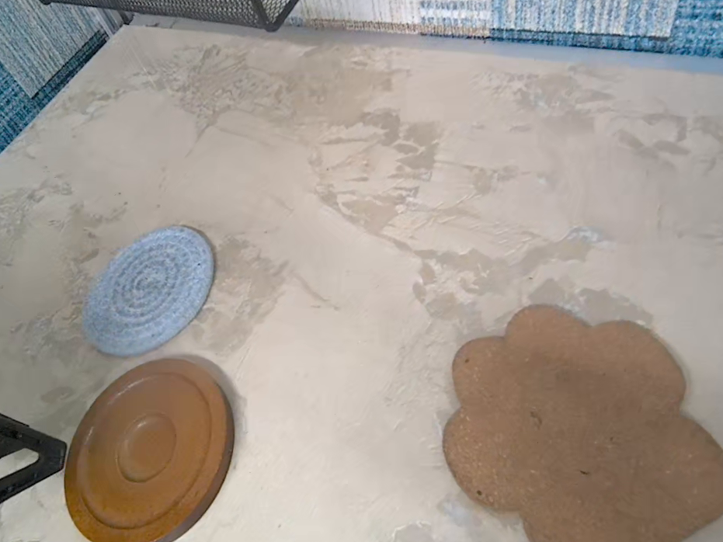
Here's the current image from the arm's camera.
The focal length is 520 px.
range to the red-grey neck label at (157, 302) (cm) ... Not visible
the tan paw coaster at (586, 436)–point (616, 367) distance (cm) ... 3.7
